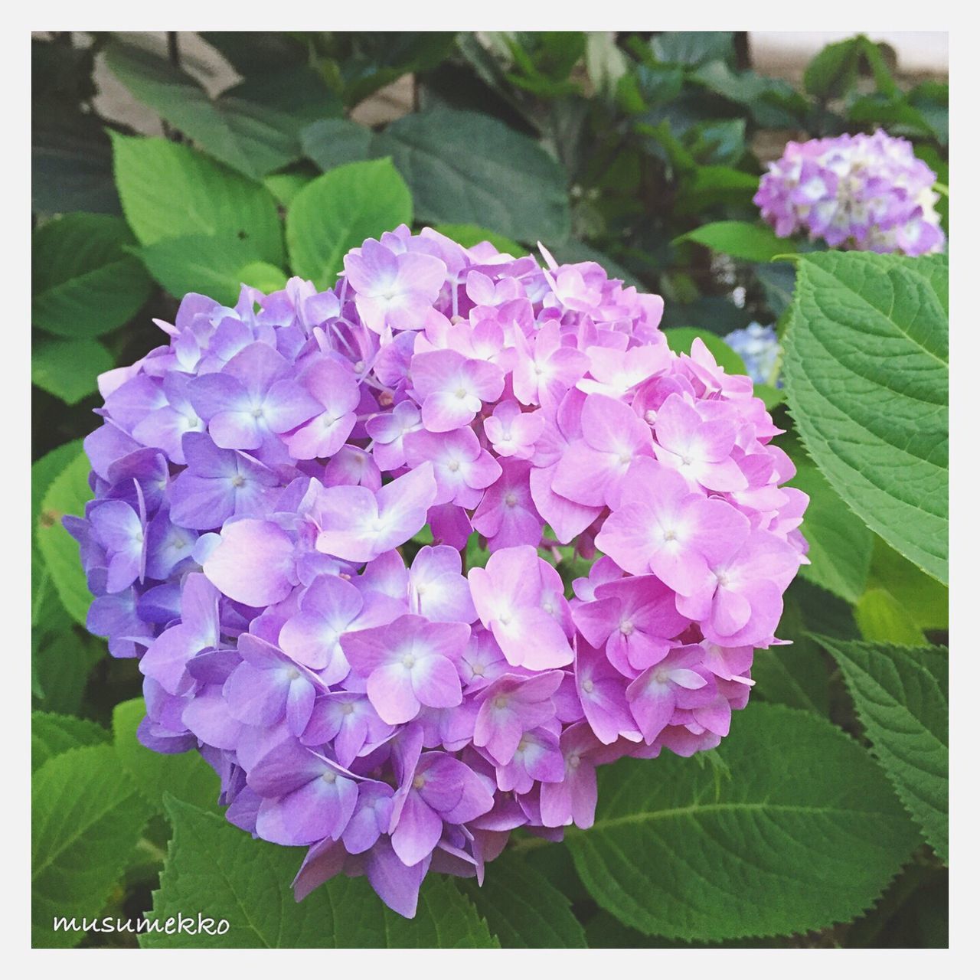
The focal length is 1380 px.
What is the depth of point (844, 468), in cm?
36.2
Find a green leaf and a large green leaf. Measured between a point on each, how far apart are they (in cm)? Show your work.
Green leaf: at (276, 903), depth ≈ 34.4 cm
Large green leaf: at (745, 833), depth ≈ 40.1 cm
Difference in the image plane ≈ 12.8 cm
Depth difference = 40.1 − 34.4 = 5.7 cm
Straight-line distance = √(difference in the image plane² + depth difference²) = √(12.8² + 5.7²) = 14.0 cm
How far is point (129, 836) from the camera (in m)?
0.40
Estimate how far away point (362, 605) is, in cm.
29.6
